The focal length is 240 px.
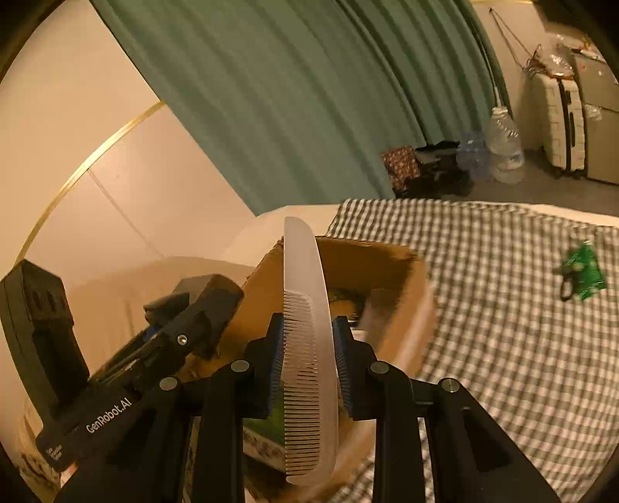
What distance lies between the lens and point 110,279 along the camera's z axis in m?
0.41

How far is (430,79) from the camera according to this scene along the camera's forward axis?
124.3 cm

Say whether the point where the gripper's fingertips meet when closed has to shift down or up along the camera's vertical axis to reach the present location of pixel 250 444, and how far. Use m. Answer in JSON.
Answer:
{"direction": "down", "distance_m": 0.130}

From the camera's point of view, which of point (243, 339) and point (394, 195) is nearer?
point (243, 339)

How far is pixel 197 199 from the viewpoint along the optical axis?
27.18 inches

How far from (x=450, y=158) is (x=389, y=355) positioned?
69.19 inches

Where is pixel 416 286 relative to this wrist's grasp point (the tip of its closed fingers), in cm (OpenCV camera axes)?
(9.5, -1.2, 6.9)

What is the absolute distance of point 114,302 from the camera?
1.147ft

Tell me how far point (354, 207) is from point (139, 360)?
499 mm

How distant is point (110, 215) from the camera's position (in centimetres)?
50.3

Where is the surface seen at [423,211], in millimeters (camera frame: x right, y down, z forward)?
(209, -87, 395)

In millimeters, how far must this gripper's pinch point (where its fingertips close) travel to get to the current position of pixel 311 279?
26

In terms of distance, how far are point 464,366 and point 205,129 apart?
37.63 inches

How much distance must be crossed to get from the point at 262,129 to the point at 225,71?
317mm

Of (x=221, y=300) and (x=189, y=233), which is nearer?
(x=221, y=300)

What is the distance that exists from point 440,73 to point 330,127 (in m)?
1.11

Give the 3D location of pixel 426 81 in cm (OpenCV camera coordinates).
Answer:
(89.1, -135.0, 127.3)

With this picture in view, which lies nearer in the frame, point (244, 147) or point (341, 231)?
point (341, 231)

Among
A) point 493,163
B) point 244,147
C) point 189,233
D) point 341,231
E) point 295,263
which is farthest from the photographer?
point 493,163

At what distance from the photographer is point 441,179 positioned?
1274 millimetres

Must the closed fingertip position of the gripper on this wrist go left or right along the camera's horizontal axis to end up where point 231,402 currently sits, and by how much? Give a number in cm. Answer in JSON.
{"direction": "left", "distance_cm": 2.4}

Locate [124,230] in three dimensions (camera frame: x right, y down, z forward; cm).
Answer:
(-54.1, -8.6, 54.2)

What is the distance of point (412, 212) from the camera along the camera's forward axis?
16.34 inches

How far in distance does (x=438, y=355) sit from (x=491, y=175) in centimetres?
138.6

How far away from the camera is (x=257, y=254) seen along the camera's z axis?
652 mm

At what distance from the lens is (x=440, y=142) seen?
1626 mm

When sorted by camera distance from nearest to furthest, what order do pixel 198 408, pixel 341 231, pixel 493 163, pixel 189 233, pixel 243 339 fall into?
1. pixel 198 408
2. pixel 243 339
3. pixel 341 231
4. pixel 189 233
5. pixel 493 163
